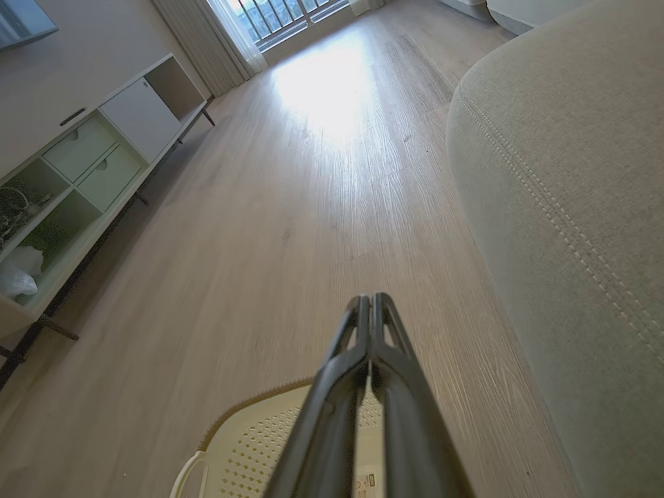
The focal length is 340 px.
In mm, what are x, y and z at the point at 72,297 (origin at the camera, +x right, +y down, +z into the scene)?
(-1115, 208, 1579)

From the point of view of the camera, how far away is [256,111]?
237.9cm

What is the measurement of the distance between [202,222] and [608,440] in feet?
4.796

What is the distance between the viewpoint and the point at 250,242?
3.709 feet

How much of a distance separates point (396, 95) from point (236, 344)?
1.145m

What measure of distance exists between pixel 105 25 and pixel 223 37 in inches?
40.41

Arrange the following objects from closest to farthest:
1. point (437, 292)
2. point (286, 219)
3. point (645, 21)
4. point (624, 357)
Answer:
point (624, 357) < point (645, 21) < point (437, 292) < point (286, 219)

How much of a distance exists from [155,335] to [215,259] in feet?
0.922

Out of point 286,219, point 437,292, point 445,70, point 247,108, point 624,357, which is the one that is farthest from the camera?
point 247,108

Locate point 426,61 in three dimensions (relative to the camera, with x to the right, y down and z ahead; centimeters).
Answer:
(42.9, -85.4, 152.2)

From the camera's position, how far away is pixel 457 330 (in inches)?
22.09

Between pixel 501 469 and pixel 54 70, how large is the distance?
256.6cm

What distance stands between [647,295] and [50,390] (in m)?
1.458

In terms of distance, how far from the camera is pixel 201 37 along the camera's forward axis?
125.98 inches

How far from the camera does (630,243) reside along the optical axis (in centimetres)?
16.4

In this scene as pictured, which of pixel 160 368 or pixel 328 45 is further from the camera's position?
pixel 328 45

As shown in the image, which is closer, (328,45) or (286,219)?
(286,219)

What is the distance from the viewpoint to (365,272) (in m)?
0.769

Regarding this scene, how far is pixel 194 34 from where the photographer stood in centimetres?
318.6

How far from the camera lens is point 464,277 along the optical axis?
0.627m

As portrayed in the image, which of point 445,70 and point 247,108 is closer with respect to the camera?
point 445,70

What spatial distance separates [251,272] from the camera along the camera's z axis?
1003 mm

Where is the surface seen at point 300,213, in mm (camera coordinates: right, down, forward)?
(-97, -111, 1105)
